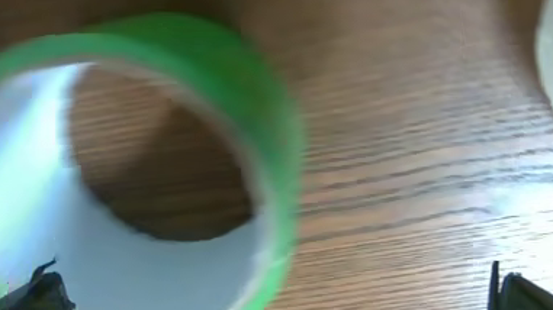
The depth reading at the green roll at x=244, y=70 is thirteen centimetres.
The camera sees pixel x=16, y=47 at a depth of sixteen centimetres.
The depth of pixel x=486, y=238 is seventeen centimetres.
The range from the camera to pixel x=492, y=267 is seventeen centimetres.
